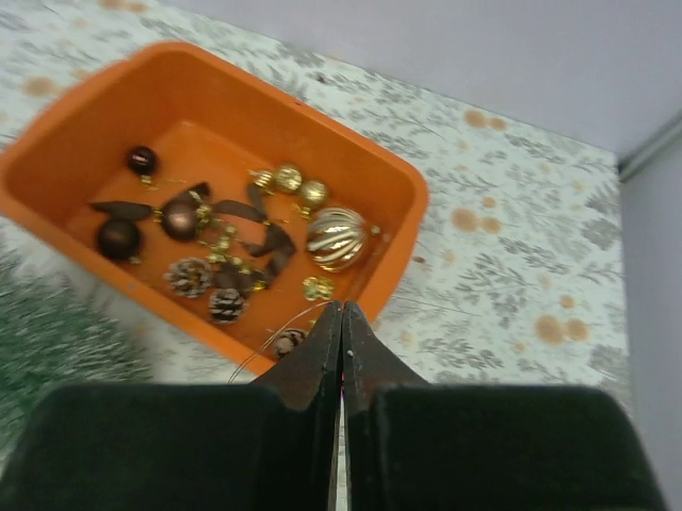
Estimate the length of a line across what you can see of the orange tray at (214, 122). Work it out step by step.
Actual size: about 39.3 cm
Edge pixels: (55, 104), (386, 300)
Apparent size = sqrt((386 - 55)^2 + (300 - 104)^2) = 385 px
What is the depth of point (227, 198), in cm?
52.8
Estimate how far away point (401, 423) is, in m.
0.032
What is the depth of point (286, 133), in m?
0.510
